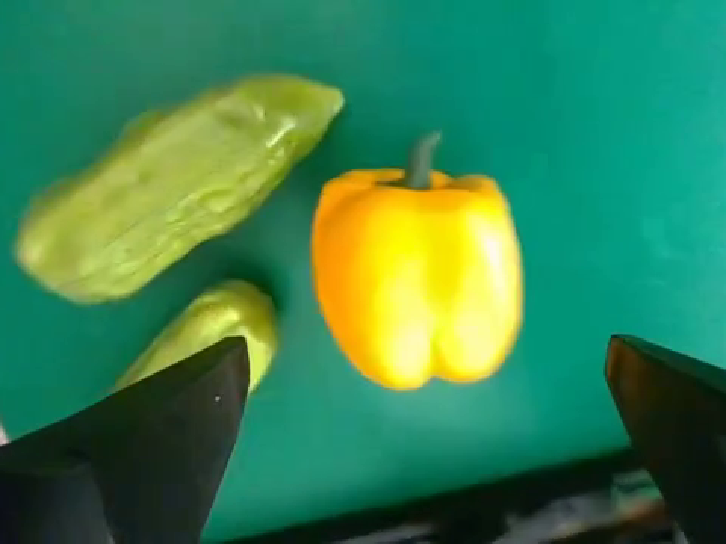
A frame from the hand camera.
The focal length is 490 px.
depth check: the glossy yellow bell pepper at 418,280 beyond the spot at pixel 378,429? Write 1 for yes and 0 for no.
0
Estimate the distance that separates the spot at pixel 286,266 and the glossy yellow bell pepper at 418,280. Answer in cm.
8.4
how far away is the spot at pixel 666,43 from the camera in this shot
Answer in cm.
20.4
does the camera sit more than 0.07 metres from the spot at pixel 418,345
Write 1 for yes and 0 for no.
1
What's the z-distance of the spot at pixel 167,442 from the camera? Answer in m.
0.075
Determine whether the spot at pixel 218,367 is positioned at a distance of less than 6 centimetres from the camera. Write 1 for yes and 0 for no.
0
